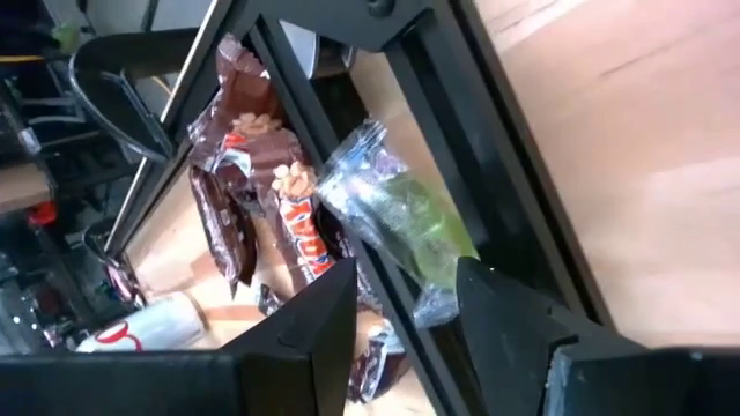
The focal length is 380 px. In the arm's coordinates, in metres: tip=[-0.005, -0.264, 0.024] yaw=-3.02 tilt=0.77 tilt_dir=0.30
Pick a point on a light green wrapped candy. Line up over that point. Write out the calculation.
Light green wrapped candy: pixel (399, 220)
Going straight down, the gripper lands at: (448, 246)
Error right in the image ≈ -0.017 m
Error up in the image ≈ 0.005 m
Image right, in the arm's axes = (cos(yaw), sin(yaw)) = (cos(-3.02), sin(-3.02)) = (-0.993, -0.121)
Image up, in the arm's axes = (-sin(yaw), cos(yaw)) = (0.121, -0.993)
Move = error right × image right + error up × image up = -0.017 × (-0.993, -0.121) + 0.005 × (0.121, -0.993) = (0.017, -0.003) m
Target = tip + move = (-0.005, -0.264) + (0.017, -0.003) = (0.012, -0.267) m
Length of the move = √(0.017² + (-0.003)²) = 0.017 m
Already lined up (within 0.02 m)? 0.017 < 0.02, so yes
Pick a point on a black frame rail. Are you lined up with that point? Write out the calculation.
Black frame rail: pixel (303, 102)
Going straight down, the gripper lands at: (448, 246)
Error right in the image ≈ -0.061 m
Error up in the image ≈ 0.038 m
Image right, in the arm's axes = (cos(yaw), sin(yaw)) = (cos(-3.02), sin(-3.02)) = (-0.993, -0.121)
Image up, in the arm's axes = (-sin(yaw), cos(yaw)) = (0.121, -0.993)
Move = error right × image right + error up × image up = -0.061 × (-0.993, -0.121) + 0.038 × (0.121, -0.993) = (0.065, -0.030) m
Target = tip + move = (-0.005, -0.264) + (0.065, -0.030) = (0.060, -0.294) m
Length of the move = √(0.065² + (-0.030)²) = 0.072 m
Lined up (within 0.02 m)? 0.072 ≥ 0.02, so no
